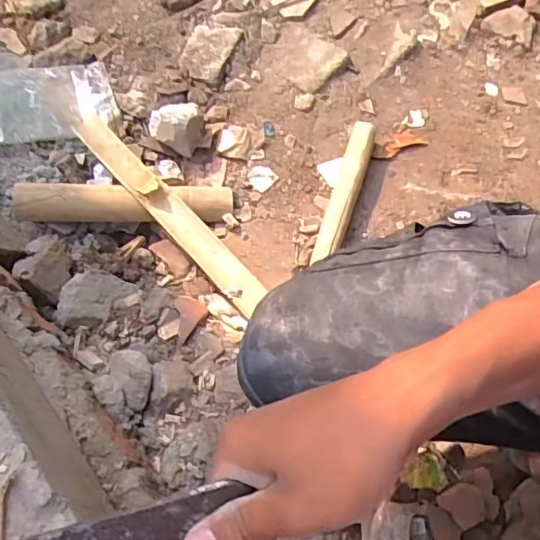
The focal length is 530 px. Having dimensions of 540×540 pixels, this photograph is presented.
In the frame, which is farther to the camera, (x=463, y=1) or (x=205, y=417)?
(x=463, y=1)

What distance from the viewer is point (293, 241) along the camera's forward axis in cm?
72.6

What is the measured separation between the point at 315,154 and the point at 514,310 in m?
0.564

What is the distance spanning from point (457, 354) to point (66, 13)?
3.016 ft

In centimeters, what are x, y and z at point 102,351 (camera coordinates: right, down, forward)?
(-19.9, 9.7, 63.4)

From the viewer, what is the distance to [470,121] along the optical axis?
0.803 m

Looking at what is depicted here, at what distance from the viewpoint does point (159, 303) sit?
677mm

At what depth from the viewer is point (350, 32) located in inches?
34.60

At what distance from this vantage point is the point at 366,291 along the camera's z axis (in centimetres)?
37.8

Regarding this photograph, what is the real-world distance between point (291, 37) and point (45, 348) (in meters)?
0.630

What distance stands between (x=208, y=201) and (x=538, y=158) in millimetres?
478

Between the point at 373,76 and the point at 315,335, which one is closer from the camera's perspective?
the point at 315,335

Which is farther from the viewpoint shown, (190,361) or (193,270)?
(193,270)

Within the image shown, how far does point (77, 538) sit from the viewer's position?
25.1 cm

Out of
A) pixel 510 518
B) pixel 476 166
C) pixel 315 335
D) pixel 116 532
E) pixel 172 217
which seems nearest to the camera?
pixel 116 532

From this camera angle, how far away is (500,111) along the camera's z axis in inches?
31.75

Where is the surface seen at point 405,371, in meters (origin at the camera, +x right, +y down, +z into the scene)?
(0.063, 0.048, 0.250)

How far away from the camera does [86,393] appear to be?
1.739 feet

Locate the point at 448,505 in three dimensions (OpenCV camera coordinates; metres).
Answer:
(0.193, 0.255, 0.578)

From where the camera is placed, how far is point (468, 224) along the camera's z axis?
39.9 cm

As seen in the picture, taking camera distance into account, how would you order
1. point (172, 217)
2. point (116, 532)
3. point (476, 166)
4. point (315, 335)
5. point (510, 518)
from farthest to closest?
point (476, 166) > point (172, 217) > point (510, 518) > point (315, 335) > point (116, 532)

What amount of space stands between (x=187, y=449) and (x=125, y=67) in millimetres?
608

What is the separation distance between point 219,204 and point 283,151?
0.139 m
